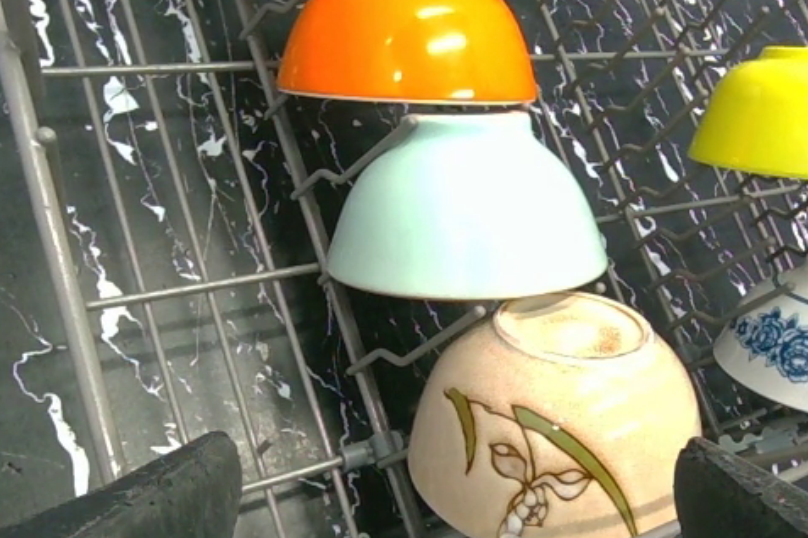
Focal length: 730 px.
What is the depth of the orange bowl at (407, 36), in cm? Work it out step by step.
Real size ≈ 9.4 cm
Edge pixels: (295, 23), (518, 28)
Size in pixels = sqrt((518 - 295)^2 + (28 - 23)^2) = 223 px
Depth = focal length * real size / size in pixels = 730 * 9.4 / 223 = 30.8 cm
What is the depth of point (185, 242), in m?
0.348
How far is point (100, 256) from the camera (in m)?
0.329
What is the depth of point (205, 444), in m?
0.134
